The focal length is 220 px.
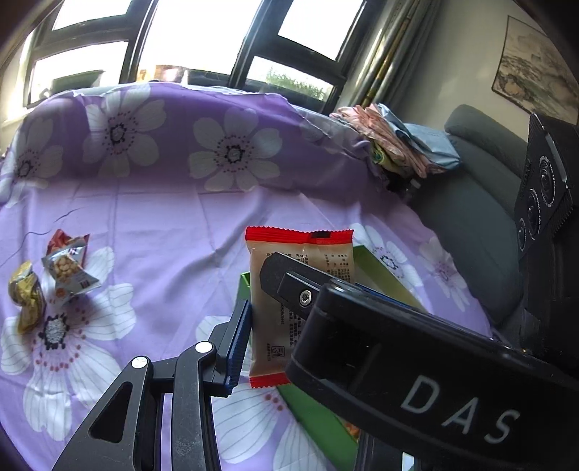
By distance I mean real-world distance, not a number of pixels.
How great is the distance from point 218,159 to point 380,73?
113.0cm

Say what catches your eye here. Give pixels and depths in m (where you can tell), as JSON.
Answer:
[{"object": "red wrapper", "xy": [62, 239]}, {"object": "purple flowered cloth", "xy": [174, 225], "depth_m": 0.320}, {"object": "crumpled gold packet", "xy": [27, 297]}, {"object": "grey peanut bag", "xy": [69, 272]}]

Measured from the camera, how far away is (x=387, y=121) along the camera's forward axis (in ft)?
2.038

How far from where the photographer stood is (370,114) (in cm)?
63.8

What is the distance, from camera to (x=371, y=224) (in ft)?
1.881

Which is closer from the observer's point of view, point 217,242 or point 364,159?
point 217,242

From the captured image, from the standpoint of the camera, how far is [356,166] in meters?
0.607

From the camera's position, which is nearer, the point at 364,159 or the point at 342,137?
the point at 342,137

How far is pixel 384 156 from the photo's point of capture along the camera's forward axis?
0.622 metres

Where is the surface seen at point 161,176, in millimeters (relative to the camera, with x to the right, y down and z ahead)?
(-271, -153, 408)

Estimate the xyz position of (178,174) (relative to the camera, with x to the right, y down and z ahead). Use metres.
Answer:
(-0.240, -0.162, 0.434)

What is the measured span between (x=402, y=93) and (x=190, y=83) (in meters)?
1.239

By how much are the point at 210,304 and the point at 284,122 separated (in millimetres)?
480

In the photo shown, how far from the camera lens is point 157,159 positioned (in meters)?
0.421

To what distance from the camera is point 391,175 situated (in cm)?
73.2

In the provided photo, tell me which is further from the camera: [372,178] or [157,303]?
[372,178]

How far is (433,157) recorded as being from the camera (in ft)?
2.117

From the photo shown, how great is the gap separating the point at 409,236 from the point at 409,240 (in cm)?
2.5
